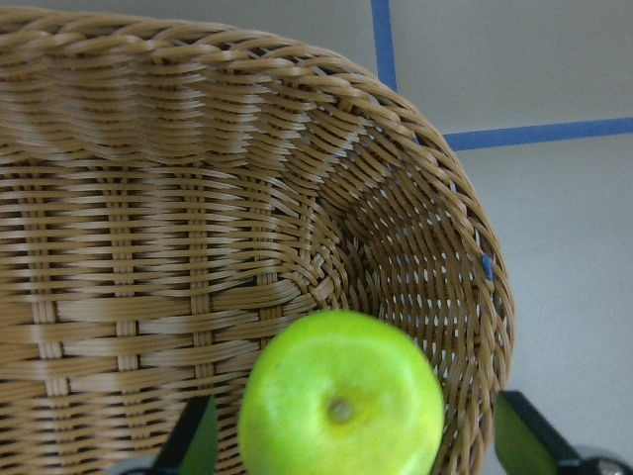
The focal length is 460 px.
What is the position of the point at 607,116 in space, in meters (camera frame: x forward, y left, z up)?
(0.289, -0.182, 0.077)

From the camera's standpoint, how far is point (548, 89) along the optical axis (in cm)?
27.5

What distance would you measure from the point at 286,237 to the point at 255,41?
93mm

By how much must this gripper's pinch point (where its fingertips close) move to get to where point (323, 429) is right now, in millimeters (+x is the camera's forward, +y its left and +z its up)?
(11, 10, -14)

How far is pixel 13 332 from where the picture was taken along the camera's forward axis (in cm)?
19.6

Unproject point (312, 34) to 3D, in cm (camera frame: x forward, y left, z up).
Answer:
(23.7, 0.3, 10.5)

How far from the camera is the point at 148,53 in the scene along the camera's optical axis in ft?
0.506

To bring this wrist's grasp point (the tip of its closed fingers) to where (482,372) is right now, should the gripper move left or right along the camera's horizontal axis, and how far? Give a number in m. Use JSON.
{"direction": "right", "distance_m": 0.057}

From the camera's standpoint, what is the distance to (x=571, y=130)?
28.2cm

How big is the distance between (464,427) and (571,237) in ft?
0.518

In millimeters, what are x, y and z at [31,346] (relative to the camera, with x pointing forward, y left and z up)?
(199, 125, -47)

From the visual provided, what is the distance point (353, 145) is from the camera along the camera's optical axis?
192 millimetres

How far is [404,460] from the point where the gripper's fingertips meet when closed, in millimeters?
38

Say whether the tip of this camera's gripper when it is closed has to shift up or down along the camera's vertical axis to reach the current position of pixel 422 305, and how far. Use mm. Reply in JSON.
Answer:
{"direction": "up", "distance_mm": 26}

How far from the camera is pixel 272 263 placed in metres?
0.221

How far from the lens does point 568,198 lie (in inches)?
11.27

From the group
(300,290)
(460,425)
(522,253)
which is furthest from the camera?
(522,253)

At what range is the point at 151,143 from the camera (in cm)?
19.7

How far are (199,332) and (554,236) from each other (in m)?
0.219

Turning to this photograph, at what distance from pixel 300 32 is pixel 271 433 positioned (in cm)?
19.0

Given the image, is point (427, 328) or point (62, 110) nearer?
point (62, 110)

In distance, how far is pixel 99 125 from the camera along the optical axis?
182mm

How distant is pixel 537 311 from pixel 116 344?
242 mm

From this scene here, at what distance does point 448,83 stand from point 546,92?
0.216 feet

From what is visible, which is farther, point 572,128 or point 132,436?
point 572,128

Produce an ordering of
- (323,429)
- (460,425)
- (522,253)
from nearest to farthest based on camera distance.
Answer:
(323,429), (460,425), (522,253)

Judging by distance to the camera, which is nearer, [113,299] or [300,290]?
[113,299]
